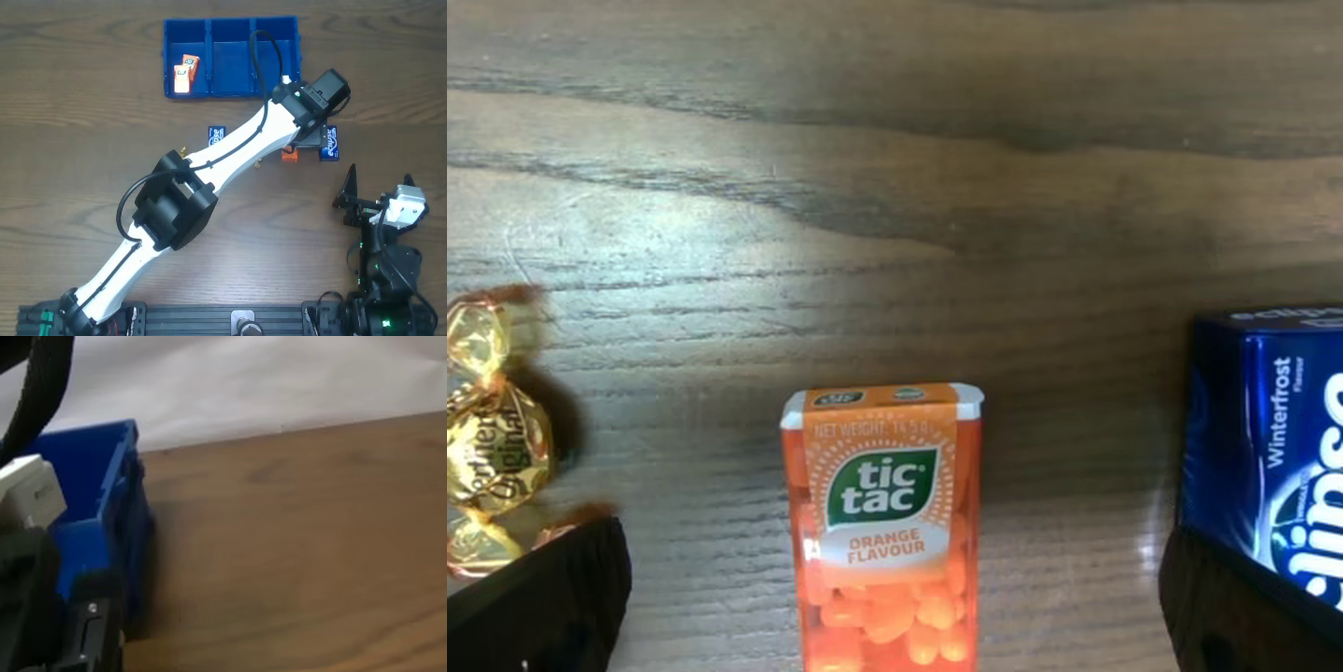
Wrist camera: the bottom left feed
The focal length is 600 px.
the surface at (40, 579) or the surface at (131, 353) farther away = The surface at (131, 353)
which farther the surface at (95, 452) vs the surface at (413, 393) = The surface at (413, 393)
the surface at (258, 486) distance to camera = 0.53 meters
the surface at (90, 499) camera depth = 0.52 meters
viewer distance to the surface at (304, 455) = 0.57 meters
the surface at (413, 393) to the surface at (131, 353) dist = 0.28 meters
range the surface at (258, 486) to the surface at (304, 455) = 0.07 meters
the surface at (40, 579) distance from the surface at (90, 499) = 0.32 meters
